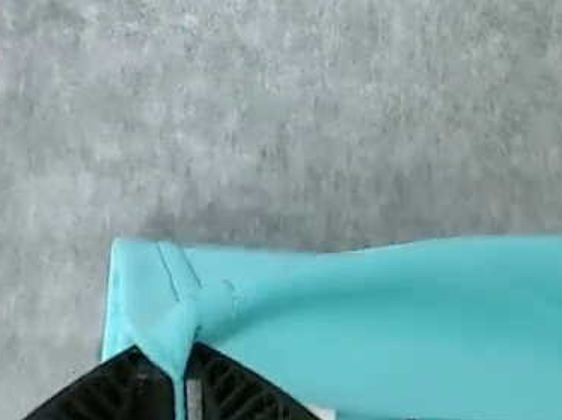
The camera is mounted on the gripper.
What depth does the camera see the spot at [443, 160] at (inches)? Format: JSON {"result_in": 10.1}
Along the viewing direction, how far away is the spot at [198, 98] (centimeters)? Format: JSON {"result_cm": 24.5}
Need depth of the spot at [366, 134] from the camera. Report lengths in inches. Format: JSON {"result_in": 10.0}
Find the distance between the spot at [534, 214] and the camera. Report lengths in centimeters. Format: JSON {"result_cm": 26.1}
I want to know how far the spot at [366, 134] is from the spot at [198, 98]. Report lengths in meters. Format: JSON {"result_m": 0.062}
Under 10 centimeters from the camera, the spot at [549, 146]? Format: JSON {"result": false}
